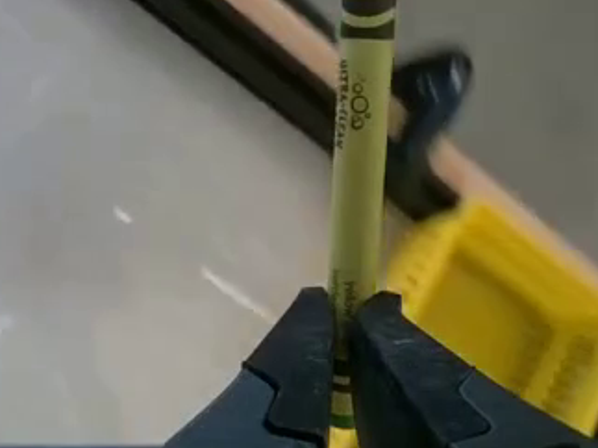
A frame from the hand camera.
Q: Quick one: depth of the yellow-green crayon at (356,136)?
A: About 9.1 cm
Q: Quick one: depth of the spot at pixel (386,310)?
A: About 9.6 cm
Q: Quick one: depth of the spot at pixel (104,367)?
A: About 24.9 cm
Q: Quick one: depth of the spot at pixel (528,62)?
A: About 105.6 cm
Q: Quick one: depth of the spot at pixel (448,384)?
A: About 7.1 cm
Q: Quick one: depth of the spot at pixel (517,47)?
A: About 104.6 cm
